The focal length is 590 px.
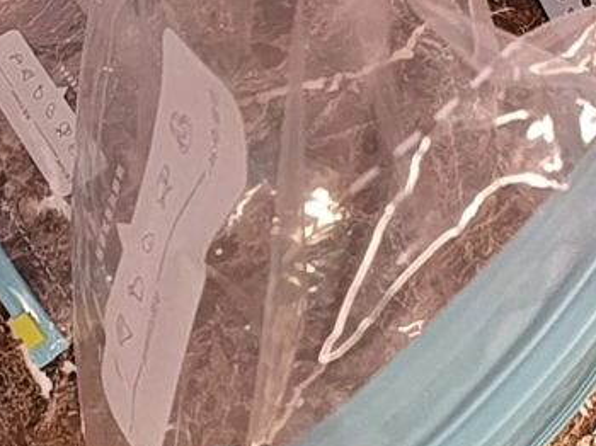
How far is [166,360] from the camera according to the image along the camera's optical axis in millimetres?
241

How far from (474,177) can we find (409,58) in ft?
0.23

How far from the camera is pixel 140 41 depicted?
266 millimetres

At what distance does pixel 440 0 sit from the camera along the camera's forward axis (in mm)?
312

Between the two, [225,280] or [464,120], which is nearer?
[225,280]

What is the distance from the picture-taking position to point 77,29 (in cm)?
26.1

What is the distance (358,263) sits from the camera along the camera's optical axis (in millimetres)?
270

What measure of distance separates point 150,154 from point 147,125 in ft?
0.05

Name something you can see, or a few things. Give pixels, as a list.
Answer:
- blue zipper band (518, 346)
- clear bag (280, 142)

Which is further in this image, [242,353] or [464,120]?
[464,120]

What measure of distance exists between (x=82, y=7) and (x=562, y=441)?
0.34 metres

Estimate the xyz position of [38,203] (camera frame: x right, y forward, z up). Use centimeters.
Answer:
(-11.5, 24.2, 0.7)

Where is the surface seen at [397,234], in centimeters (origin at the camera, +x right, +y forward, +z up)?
(4.7, 27.7, -0.6)

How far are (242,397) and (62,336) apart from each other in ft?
0.27

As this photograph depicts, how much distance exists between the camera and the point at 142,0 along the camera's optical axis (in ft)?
0.89

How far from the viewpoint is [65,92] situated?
0.831ft

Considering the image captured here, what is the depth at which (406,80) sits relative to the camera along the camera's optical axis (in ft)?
0.97

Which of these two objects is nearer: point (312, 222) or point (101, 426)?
point (101, 426)
